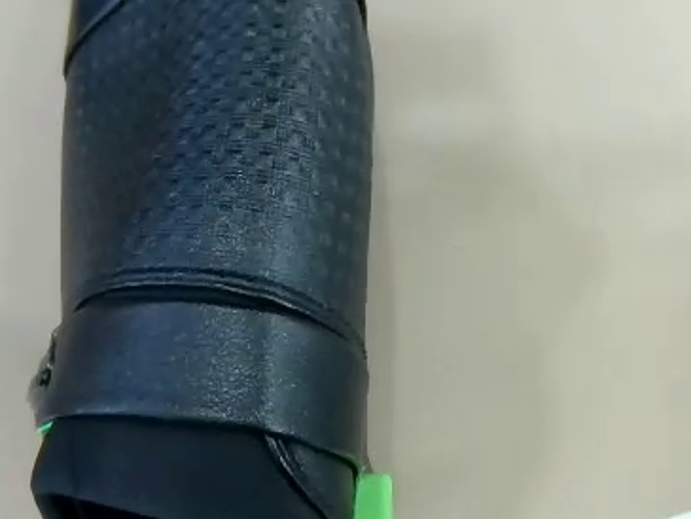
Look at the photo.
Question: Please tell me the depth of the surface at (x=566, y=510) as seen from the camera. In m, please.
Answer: 0.250m

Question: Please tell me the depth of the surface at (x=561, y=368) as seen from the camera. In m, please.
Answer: 0.236m

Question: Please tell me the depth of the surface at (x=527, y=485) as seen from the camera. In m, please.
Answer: 0.246m

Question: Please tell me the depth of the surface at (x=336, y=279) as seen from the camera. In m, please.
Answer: 0.128m

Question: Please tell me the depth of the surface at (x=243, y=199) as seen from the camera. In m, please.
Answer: 0.122m

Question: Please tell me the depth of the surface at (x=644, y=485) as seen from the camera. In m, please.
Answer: 0.252m

